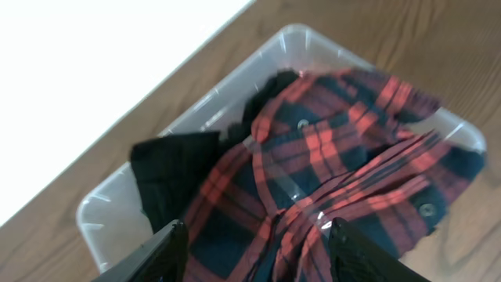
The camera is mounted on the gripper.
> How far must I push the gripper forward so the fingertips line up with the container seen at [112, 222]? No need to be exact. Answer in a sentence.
The forward offset of the container seen at [112, 222] from the gripper's fingertips along the tool axis is 18 cm.
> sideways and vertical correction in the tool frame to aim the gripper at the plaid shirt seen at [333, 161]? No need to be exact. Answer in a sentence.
The alignment correction needed for the plaid shirt seen at [333, 161] in gripper coordinates is 8 cm right and 6 cm down.
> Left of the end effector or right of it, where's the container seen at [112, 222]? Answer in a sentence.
In this image, the container seen at [112, 222] sits on the gripper's left.
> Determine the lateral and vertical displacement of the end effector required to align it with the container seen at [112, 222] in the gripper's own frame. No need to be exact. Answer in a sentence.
Aligning the claw with the container seen at [112, 222] in the end effector's frame takes 18 cm left and 17 cm down.
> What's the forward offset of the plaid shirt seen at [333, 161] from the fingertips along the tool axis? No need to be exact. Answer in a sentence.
The fingertips would draw even with the plaid shirt seen at [333, 161] after a forward move of 15 cm.
